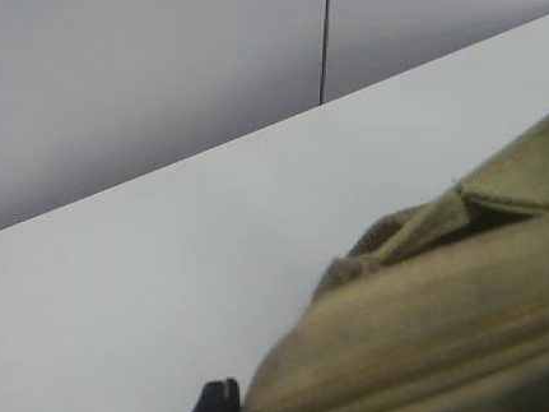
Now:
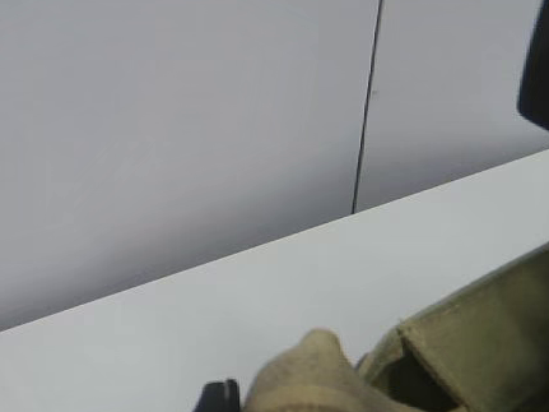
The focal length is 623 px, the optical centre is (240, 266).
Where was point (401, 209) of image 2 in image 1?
[376, 95]
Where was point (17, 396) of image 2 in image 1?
out of view
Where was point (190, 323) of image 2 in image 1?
[149, 229]
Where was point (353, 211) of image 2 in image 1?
[324, 101]
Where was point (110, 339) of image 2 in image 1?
[62, 251]
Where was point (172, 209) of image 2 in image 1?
[123, 106]
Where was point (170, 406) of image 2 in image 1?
[130, 316]
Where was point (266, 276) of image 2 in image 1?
[231, 174]
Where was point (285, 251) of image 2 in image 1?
[251, 147]
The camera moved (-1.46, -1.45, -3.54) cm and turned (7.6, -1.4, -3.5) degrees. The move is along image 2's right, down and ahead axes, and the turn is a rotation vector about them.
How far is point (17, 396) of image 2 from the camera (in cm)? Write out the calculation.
Match in image 1: out of view, so can't triangulate
Depth by eye ≈ 41.0 cm
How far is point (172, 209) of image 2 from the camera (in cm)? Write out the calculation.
Match in image 1: (123, 106)
Lens distortion: small
With the camera's turn undone = (123, 106) rotated by (-7.6, 1.4, 3.5) degrees = (149, 186)
Disparity in x = 149 - 172 = -23 px
Pixels from centre = 149 - 240 = -91 px
Depth = (focal length × move right - pixels from centre × move ahead) / disparity = (623 × (-1.46) - (-91) × (-3.54)) / (-23) = (-909.58 - 322.14) / (-23) = -1231.72 / (-23) = 53.6 cm
